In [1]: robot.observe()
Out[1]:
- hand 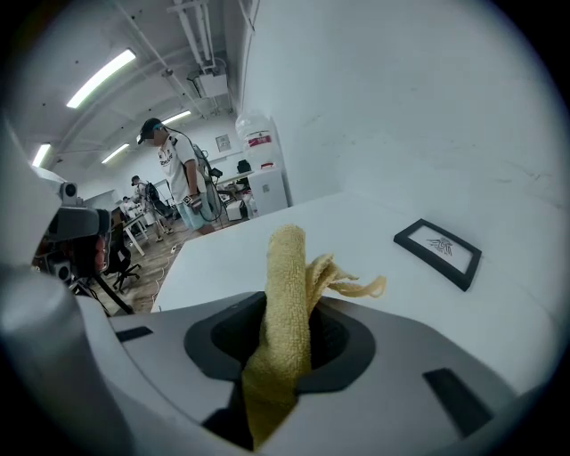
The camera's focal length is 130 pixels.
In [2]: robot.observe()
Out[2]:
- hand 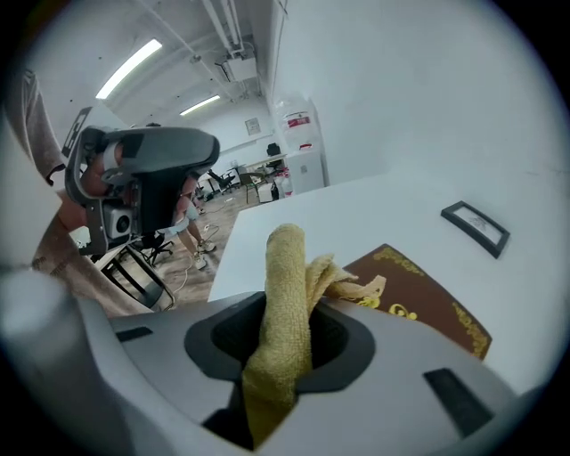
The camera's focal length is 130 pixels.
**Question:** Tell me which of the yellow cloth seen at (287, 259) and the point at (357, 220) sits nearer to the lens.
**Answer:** The yellow cloth seen at (287, 259)

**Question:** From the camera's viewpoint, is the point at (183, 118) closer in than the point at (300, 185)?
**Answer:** No

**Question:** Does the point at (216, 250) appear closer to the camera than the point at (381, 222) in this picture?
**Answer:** No

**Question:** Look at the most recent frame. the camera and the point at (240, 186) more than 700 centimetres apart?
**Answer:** No

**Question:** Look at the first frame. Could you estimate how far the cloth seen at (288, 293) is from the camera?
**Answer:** 7.2 centimetres

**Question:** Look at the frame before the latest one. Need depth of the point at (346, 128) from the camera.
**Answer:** 36.6 centimetres

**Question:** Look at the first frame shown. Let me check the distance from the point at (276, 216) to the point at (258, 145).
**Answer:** 88.6 centimetres

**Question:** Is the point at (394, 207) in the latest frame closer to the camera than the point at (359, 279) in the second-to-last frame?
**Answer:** No

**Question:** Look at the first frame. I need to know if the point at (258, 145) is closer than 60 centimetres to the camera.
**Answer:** No

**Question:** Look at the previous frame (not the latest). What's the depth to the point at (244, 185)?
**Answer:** 397.7 centimetres

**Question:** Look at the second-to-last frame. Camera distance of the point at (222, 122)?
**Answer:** 384.7 centimetres

